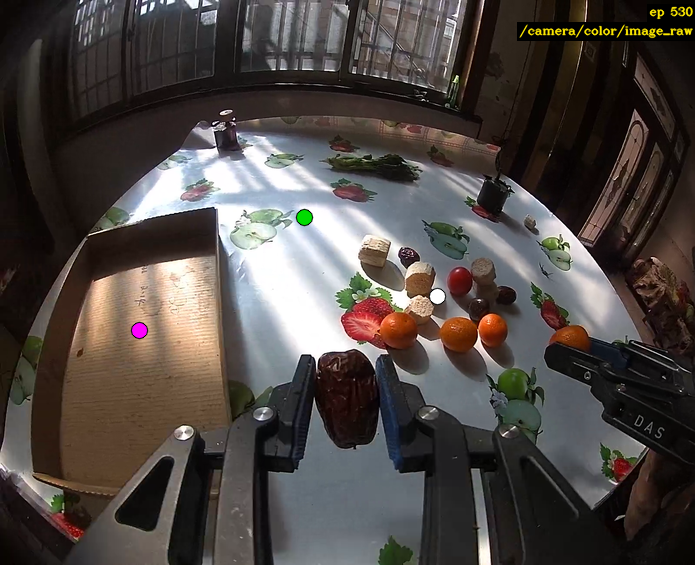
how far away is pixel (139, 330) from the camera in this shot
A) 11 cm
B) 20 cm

B)

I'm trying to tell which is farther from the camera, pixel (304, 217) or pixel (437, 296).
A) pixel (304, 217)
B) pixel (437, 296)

A)

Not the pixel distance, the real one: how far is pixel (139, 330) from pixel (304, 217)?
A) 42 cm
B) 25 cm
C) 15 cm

B)

